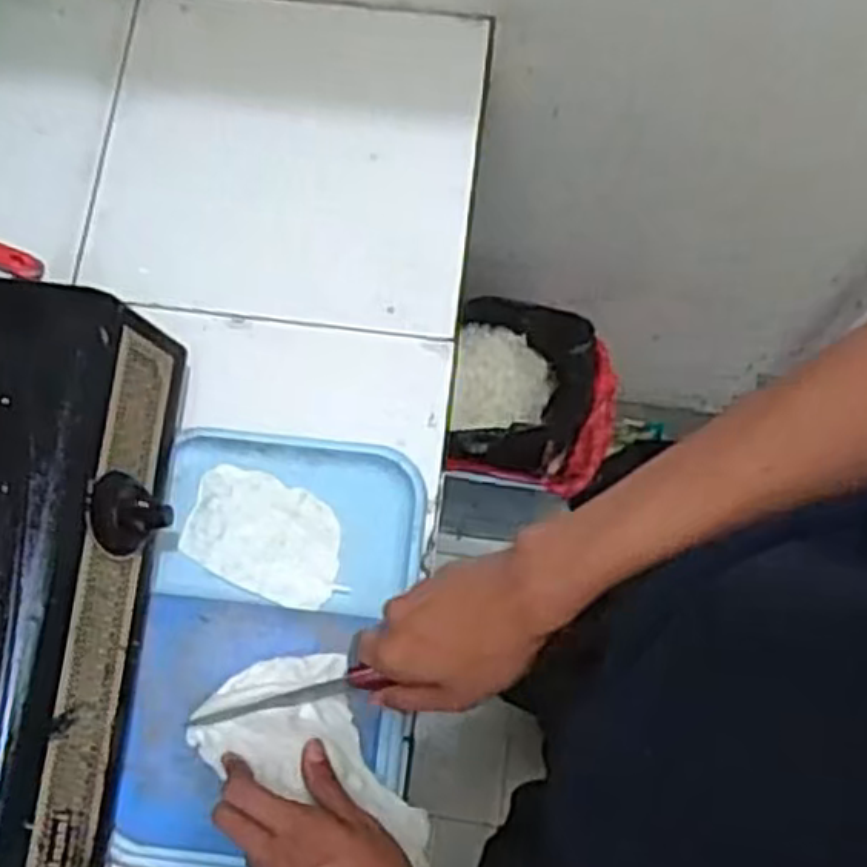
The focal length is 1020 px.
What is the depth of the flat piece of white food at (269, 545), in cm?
71.8
